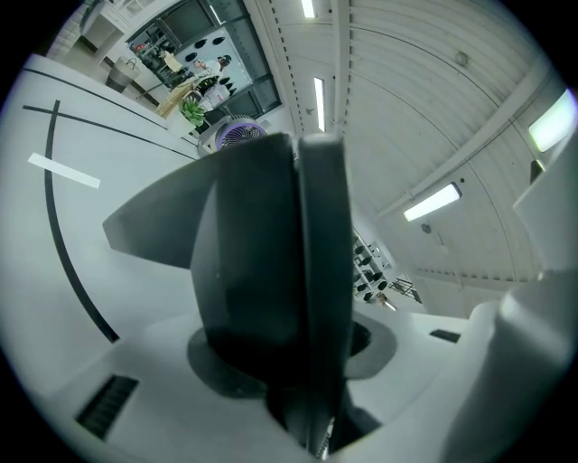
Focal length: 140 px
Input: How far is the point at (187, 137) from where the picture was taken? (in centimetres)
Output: 26.9
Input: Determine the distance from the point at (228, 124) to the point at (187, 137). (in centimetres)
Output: 11.8
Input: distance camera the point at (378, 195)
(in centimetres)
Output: 295.2
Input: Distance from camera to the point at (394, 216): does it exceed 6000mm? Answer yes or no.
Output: No
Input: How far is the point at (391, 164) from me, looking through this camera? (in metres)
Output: 2.017
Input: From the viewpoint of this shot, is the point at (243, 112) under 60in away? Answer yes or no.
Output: No
